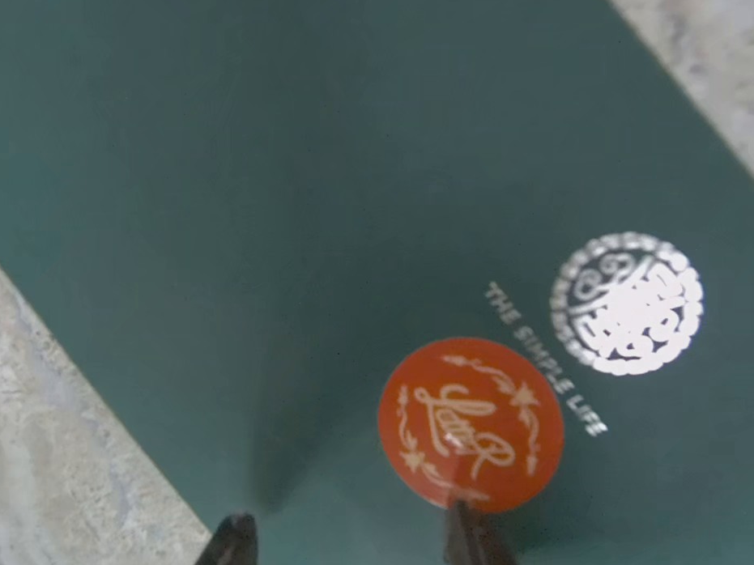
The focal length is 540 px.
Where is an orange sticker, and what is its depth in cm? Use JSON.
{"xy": [471, 426], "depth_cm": 9.6}
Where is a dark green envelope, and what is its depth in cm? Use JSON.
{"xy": [287, 102], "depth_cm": 9.6}
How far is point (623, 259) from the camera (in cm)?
8.7
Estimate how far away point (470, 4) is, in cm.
8.7
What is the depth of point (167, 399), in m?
0.11
